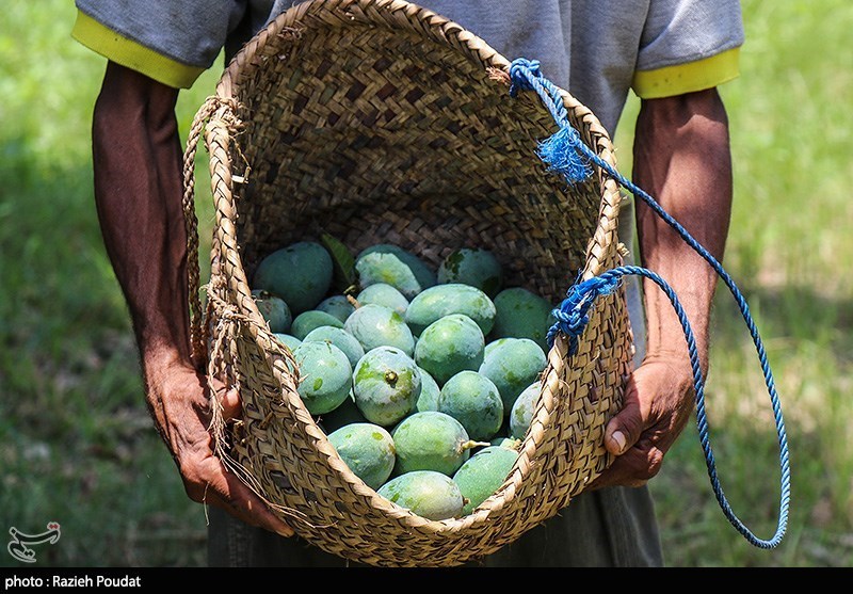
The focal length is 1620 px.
point <643, 157> z distance from camera = 5.5 ft
estimated depth of the blue rope knot near <566, 137> = 4.6 ft
more remote of the blue rope and point <613, 94> = point <613, 94>
the pile of mango near <409, 364> z distance from camera = 4.7 ft
est. distance the blue rope near <586, 293> to the green mango near <450, 305> = 0.7 ft
